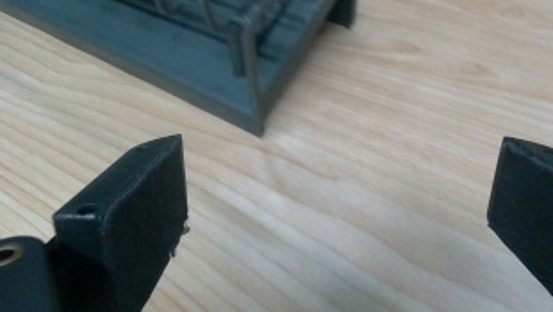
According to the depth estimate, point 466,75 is 7.6 inches from the camera.
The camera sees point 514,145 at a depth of 3.3 inches.
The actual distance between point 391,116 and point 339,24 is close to 3.0 inches.
